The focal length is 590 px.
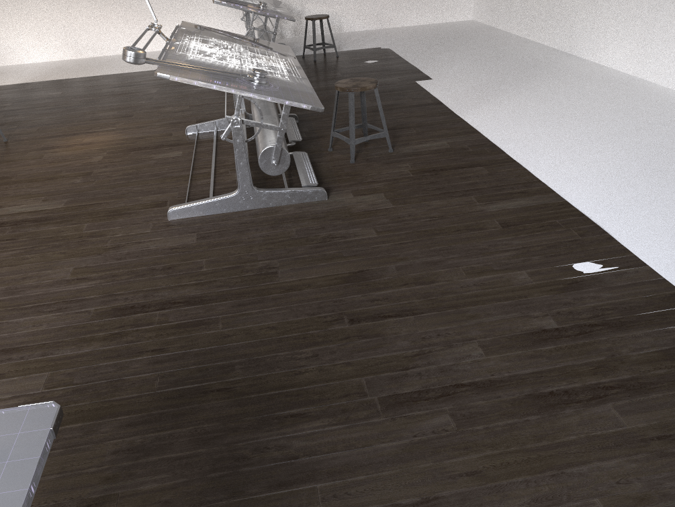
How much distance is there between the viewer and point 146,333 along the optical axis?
260cm

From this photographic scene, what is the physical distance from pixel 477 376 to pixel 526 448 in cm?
36

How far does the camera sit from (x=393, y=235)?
324 centimetres

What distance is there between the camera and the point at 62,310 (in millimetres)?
2802

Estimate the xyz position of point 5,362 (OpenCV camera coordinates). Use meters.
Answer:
(-1.38, 0.45, 2.49)

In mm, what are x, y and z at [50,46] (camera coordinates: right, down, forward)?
(-4293, -3090, 8753)

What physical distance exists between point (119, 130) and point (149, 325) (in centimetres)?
326

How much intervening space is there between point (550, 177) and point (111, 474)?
9.92ft

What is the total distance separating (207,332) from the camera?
8.45ft

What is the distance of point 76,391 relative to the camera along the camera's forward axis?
2.31 metres

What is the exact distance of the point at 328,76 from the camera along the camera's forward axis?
21.9 feet

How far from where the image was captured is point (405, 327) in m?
2.51

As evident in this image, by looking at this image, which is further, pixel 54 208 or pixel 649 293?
pixel 54 208

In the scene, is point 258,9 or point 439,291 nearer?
point 439,291

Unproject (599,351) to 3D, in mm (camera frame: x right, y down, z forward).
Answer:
(1004, 373, 2302)

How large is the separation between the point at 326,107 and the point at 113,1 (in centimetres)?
501

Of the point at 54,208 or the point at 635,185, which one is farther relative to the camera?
the point at 54,208

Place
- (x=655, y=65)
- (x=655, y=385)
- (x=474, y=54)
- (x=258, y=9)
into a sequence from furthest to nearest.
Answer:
1. (x=474, y=54)
2. (x=258, y=9)
3. (x=655, y=65)
4. (x=655, y=385)

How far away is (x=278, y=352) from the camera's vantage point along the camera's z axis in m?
2.42

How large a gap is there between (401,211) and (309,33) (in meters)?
6.67

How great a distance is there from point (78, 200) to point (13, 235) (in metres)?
0.51

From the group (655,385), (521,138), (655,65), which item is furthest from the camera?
(655,65)

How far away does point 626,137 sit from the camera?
170 inches
